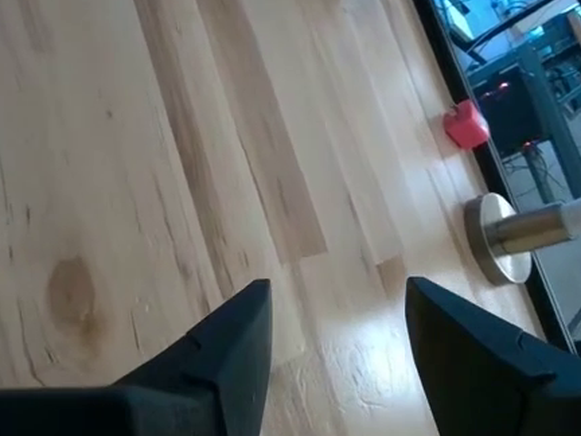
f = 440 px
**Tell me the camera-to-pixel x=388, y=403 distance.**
0.269 m.

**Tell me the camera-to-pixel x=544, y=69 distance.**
2.569 m.

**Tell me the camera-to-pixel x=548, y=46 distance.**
2.675 m.

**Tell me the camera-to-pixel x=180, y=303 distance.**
0.197 m.

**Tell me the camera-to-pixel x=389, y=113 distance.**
0.400 m.

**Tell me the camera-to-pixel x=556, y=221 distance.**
0.394 m.

